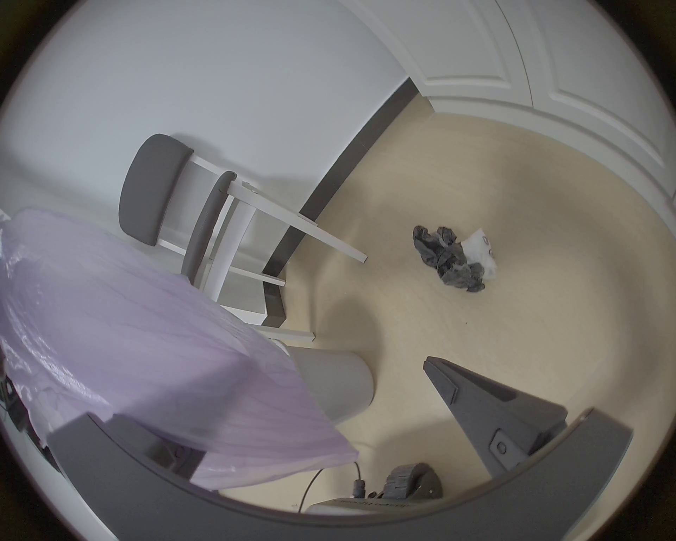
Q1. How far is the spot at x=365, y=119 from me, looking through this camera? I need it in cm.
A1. approx. 63.4 cm

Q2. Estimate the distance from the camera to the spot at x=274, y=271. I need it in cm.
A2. approx. 95.6 cm

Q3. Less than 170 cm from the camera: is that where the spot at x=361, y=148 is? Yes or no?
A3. yes

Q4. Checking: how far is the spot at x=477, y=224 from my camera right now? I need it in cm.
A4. approx. 34.7 cm

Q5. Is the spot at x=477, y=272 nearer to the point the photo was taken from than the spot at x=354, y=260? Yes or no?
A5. yes

